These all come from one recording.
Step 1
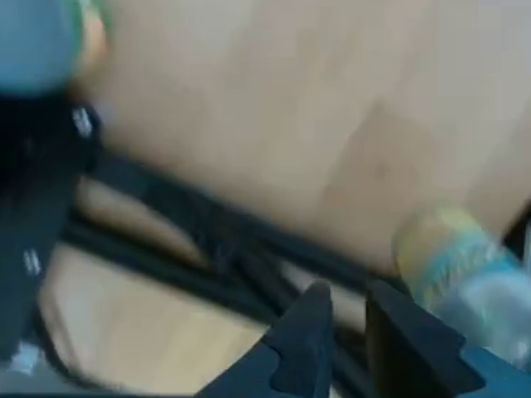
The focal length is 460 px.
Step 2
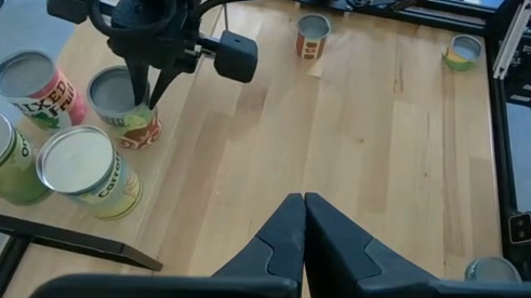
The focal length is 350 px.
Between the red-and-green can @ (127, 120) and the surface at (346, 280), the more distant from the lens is the red-and-green can @ (127, 120).
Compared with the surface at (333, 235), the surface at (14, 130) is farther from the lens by 0.259 m.
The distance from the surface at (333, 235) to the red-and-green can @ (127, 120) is 0.337 m.
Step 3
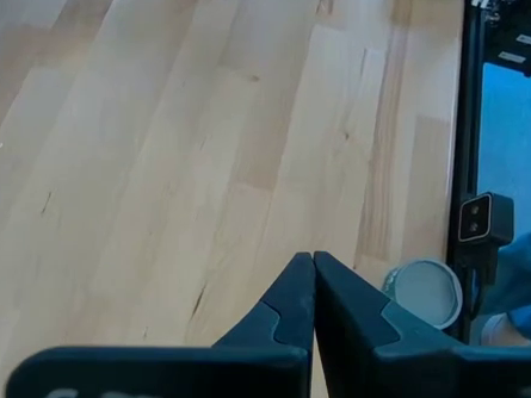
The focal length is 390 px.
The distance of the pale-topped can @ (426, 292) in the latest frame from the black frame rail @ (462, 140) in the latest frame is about 0.195 m.
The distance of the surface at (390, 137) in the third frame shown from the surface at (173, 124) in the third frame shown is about 0.239 m.
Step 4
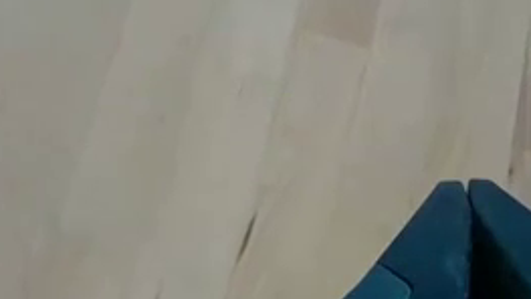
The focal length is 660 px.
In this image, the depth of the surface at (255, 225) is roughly 0.368 m.
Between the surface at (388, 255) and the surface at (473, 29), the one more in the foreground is the surface at (388, 255).
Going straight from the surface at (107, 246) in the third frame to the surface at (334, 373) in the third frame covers 0.327 m.
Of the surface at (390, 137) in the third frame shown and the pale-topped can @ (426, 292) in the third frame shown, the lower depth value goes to the pale-topped can @ (426, 292) in the third frame shown.
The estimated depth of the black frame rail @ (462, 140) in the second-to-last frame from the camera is 0.441 m.
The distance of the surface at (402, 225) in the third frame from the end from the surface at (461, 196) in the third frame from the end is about 0.121 m.
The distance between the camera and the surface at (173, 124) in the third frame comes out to 0.410 m.
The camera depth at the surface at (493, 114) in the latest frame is 0.372 m.
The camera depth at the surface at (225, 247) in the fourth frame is 0.366 m.
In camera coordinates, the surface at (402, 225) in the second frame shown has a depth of 0.557 m.
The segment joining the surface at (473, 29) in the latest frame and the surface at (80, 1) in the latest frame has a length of 0.233 m.
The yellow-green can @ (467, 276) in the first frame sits 0.244 m from the camera.
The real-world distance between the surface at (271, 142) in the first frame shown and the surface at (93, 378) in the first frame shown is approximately 0.246 m.
